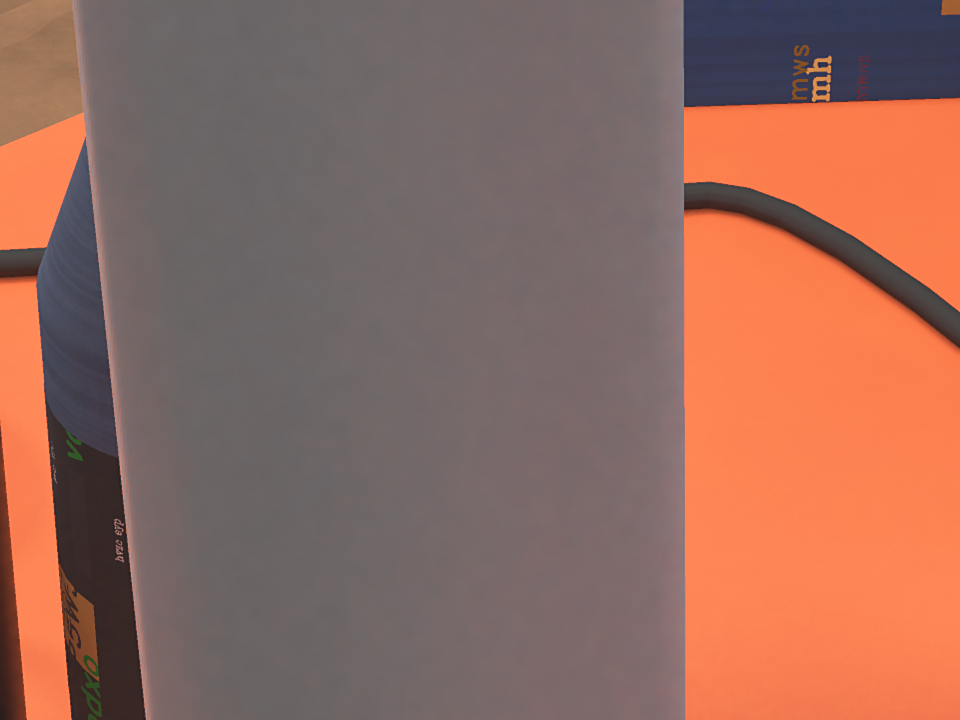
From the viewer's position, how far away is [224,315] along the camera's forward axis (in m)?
0.46

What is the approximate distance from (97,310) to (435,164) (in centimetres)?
36.1

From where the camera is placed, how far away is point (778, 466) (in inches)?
39.23

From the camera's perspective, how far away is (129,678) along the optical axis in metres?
0.84

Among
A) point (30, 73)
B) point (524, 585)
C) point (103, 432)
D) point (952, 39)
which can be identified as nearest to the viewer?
point (524, 585)

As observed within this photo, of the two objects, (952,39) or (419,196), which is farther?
(952,39)

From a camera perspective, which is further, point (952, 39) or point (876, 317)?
point (952, 39)

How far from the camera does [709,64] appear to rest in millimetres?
1117

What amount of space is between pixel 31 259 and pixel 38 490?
8.7 centimetres

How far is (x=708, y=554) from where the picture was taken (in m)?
0.97

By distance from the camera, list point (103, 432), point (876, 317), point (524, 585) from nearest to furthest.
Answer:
point (524, 585) < point (103, 432) < point (876, 317)

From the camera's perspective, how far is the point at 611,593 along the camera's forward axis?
1.600 feet

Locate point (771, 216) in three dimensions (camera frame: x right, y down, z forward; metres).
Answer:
(0.073, -0.036, 1.075)

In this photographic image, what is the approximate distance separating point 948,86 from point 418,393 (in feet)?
2.24

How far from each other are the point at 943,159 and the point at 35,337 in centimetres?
23.9

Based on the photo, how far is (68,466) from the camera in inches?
32.29

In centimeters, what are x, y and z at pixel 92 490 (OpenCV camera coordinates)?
(-7.3, 2.5, 81.7)

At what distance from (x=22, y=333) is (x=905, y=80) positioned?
0.803ft

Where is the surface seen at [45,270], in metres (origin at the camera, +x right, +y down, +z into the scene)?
(-0.082, -0.017, 0.809)

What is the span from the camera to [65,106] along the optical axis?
2.64 meters

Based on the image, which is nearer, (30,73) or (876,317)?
(876,317)

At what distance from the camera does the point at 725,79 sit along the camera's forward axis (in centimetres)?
112.0

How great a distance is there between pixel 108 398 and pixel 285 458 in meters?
0.34
